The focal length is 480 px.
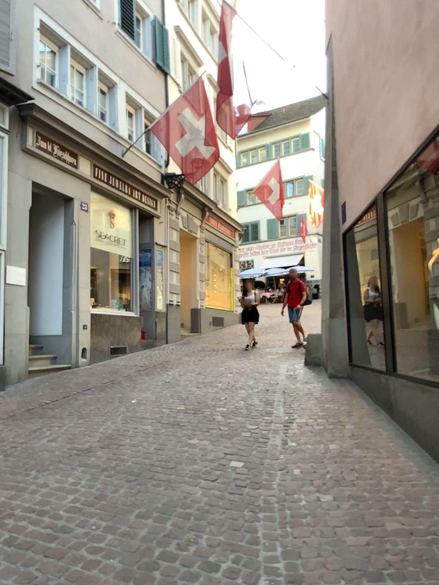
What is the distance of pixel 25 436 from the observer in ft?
13.6

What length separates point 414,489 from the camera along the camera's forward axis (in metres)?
3.10

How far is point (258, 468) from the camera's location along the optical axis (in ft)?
11.5

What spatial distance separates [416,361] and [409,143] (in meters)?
1.90

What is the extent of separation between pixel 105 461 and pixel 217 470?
2.75ft

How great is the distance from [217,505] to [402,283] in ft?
9.37

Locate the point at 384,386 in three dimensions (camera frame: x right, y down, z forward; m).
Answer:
(1.65, 1.00, 4.84)

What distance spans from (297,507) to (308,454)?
886 mm

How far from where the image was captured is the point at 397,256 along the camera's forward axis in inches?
185

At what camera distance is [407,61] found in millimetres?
3908

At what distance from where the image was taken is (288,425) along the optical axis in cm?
453

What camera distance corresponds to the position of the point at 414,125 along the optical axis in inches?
155

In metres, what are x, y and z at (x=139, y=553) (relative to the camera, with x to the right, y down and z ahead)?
(-0.39, 1.33, 2.41)

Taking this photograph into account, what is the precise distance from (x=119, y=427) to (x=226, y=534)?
2.07 meters

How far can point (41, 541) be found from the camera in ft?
8.07

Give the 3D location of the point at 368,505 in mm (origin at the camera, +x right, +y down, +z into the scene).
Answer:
(899, 1317, 2910)

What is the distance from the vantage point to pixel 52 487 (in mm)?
3115
